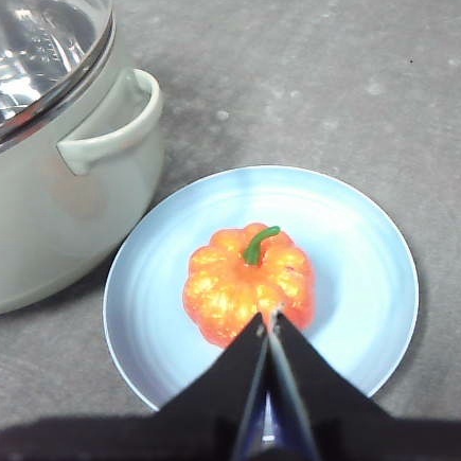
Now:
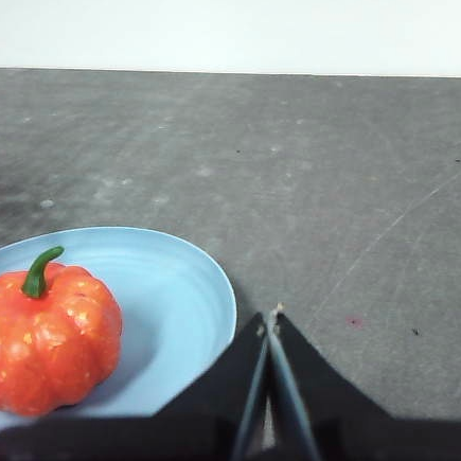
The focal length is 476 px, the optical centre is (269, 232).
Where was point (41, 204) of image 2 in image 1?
[217, 114]
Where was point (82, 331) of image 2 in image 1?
[293, 304]
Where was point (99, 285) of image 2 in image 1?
[303, 258]
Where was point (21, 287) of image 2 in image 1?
[241, 253]
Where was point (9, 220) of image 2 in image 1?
[190, 132]
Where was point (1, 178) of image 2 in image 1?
[175, 76]
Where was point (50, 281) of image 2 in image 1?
[263, 250]
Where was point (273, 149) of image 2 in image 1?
[452, 63]
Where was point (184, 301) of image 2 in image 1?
[360, 256]
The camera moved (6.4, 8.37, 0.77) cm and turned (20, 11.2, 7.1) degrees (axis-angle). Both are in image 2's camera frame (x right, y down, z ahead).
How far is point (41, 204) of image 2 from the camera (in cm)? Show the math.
Match in image 1: (217, 114)
Lens distortion: small
Corrected for the turn = (217, 114) rotated by (-20, -11.2, -7.1) degrees = (117, 295)
Disparity in y = 295 - 204 = 91 px
Pixels from centre = 295 - 232 = 63 px
Depth = (focal length × move down - pixels from centre × move ahead) / disparity = (476 × 8.37 - 63 × 0.77) / 91 = (3984.12 - 48.51) / 91 = 3935.61 / 91 = 43.2 cm
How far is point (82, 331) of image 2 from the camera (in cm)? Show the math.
Match in image 1: (293, 304)
Lens distortion: small
Corrected for the turn = (293, 304) rotated by (-20, -11.2, -7.1) degrees = (217, 495)
Disparity in y = 495 - 331 = 164 px
Pixels from centre = 495 - 232 = 263 px
Depth = (focal length × move down - pixels from centre × move ahead) / disparity = (476 × 8.37 - 263 × 0.77) / 164 = (3984.12 - 202.51) / 164 = 3781.61 / 164 = 23.1 cm
